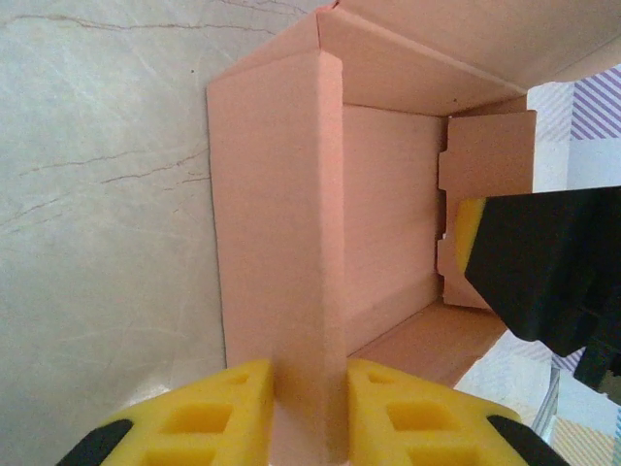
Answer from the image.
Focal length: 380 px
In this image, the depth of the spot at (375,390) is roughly 7.2 cm.
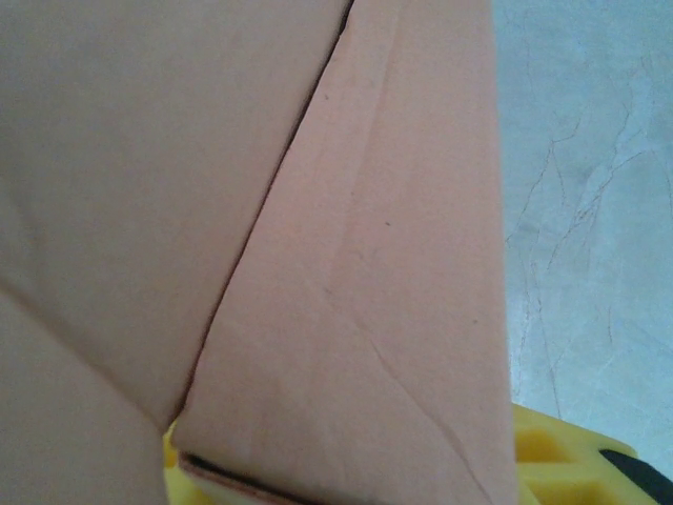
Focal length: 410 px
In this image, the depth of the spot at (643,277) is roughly 20.8 cm.
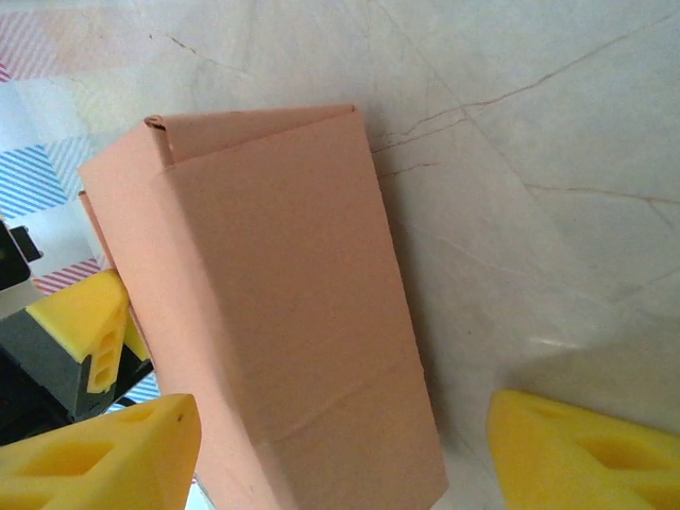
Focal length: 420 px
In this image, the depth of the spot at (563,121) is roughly 6.3 cm.
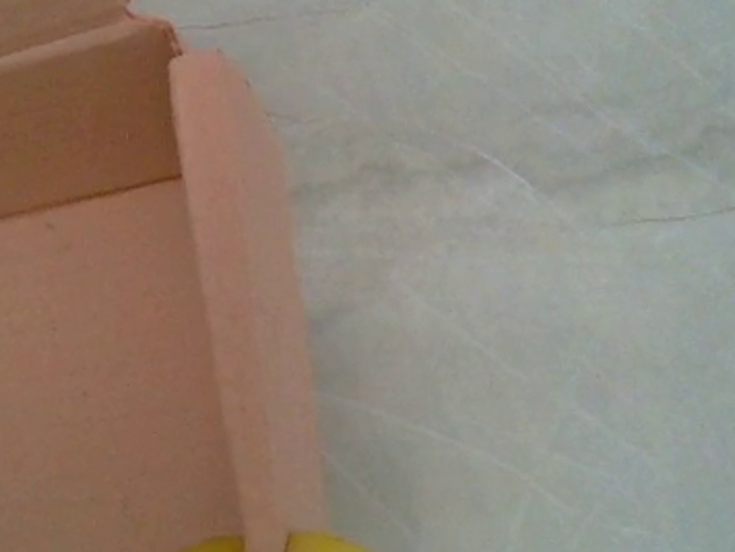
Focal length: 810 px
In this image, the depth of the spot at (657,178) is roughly 18.6 cm.
